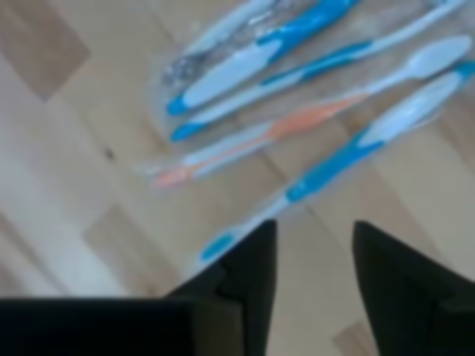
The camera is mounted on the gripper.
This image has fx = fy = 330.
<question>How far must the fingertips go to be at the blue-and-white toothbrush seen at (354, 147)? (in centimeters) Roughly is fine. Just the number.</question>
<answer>8</answer>
